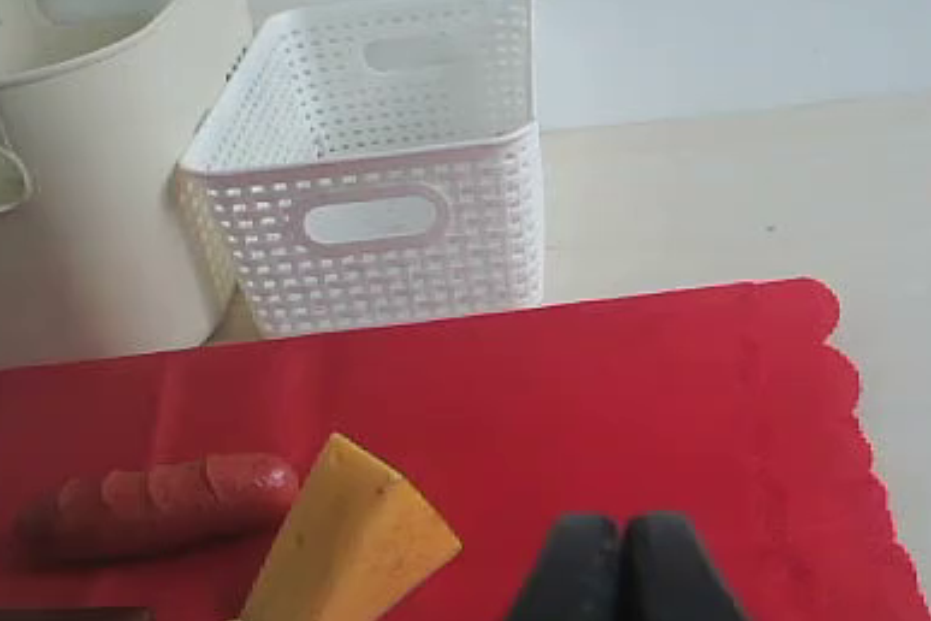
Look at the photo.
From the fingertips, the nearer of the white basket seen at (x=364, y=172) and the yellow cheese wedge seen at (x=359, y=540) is the yellow cheese wedge.
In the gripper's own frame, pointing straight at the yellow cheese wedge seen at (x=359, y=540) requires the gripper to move down.
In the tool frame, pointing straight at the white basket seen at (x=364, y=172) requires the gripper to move down.
